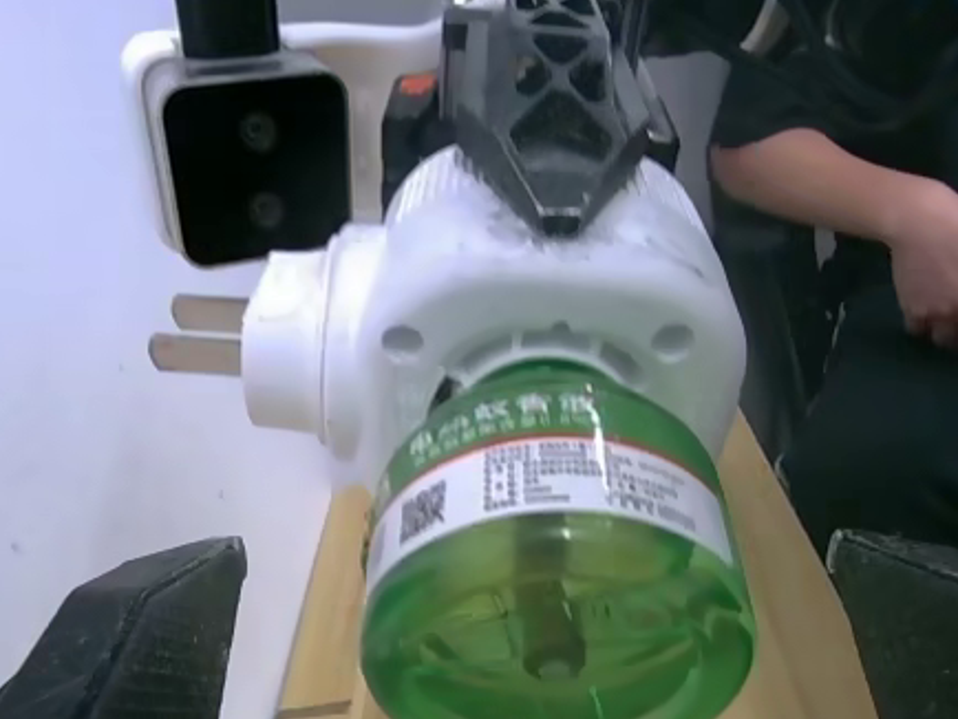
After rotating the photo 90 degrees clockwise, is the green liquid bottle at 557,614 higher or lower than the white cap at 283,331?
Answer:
lower
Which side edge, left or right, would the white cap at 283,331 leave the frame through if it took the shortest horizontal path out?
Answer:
left
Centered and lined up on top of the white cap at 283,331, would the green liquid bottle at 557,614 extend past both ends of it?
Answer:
yes
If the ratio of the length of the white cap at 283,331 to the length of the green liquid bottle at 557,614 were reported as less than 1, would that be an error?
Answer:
no
